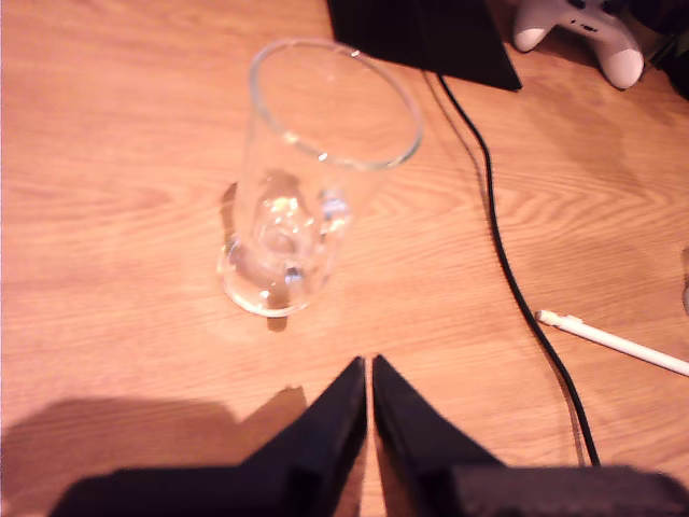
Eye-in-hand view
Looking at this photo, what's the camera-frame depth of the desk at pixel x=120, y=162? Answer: The z-distance from the camera to the desk at pixel x=120, y=162 is 26.3 cm.
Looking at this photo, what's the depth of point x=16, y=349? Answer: The z-distance from the camera to point x=16, y=349 is 19.6 cm.
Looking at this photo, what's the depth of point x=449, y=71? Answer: The z-distance from the camera to point x=449, y=71 is 43.3 cm.
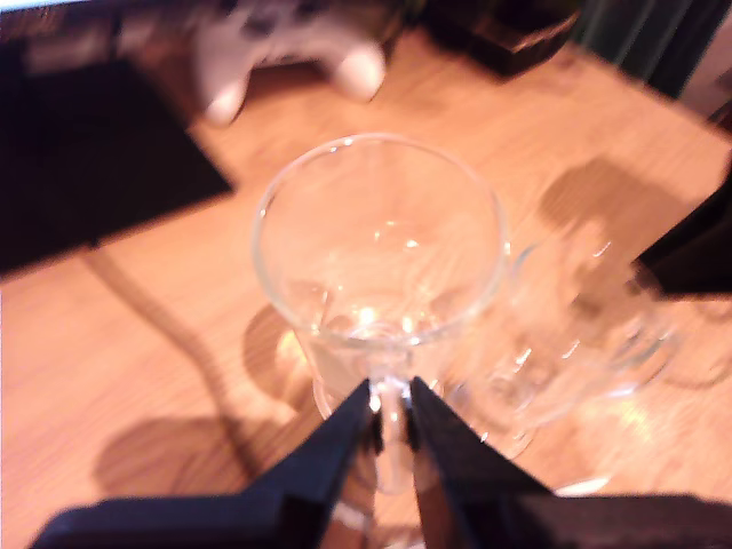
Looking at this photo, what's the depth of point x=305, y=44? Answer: The z-distance from the camera to point x=305, y=44 is 42.7 cm.
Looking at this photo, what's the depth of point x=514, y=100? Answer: The z-distance from the camera to point x=514, y=100 is 51.5 cm.
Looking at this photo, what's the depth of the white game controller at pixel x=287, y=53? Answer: The z-distance from the camera to the white game controller at pixel x=287, y=53 is 42.5 cm.
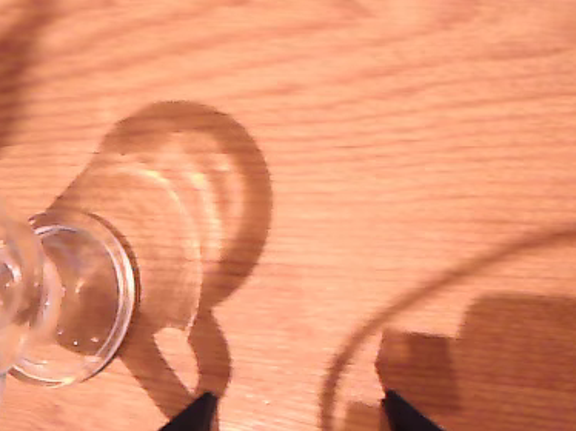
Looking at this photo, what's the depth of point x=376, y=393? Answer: The z-distance from the camera to point x=376, y=393 is 18.5 cm.
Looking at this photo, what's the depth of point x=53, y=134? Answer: The z-distance from the camera to point x=53, y=134 is 23.4 cm.
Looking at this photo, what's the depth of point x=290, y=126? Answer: The z-distance from the camera to point x=290, y=126 is 20.8 cm.
